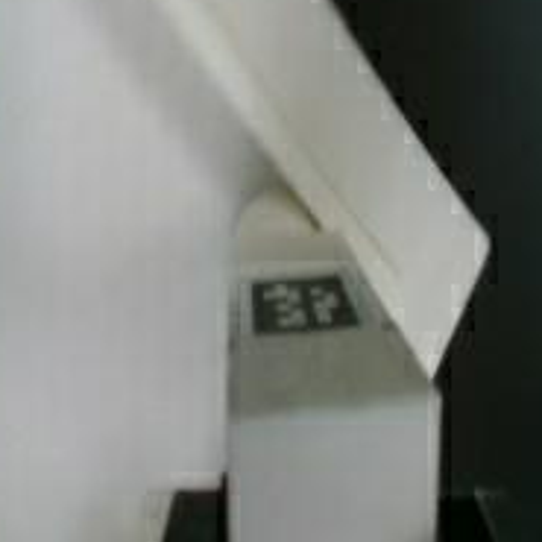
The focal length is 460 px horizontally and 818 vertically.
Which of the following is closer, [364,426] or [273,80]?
[364,426]

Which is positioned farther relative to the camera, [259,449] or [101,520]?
[101,520]

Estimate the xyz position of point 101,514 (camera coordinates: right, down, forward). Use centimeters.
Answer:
(-6.0, 4.8, 16.7)

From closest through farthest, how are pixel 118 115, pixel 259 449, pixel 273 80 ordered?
pixel 259 449, pixel 273 80, pixel 118 115

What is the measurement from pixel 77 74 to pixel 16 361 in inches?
2.26

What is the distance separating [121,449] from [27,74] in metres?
0.07

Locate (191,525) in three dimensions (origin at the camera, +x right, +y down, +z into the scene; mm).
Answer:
(-13, 24, 77)

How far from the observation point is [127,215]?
0.503 ft

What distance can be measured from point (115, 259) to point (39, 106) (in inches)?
1.34

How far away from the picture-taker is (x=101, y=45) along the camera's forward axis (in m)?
0.14

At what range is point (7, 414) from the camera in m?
0.16

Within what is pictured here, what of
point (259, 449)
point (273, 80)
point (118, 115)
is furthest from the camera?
point (118, 115)

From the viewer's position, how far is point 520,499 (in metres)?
0.19

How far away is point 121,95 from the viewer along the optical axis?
0.485 ft

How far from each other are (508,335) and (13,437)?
0.590ft

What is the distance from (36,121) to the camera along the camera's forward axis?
0.481 ft

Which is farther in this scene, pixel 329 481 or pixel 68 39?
pixel 68 39

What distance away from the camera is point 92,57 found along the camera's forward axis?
145mm

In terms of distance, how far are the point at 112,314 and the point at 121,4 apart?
0.06m

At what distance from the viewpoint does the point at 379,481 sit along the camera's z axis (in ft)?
0.23

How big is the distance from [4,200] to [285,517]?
122mm

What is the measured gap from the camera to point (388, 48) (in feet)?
0.51

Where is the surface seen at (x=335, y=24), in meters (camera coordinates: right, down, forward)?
(0.017, -0.037, 0.124)
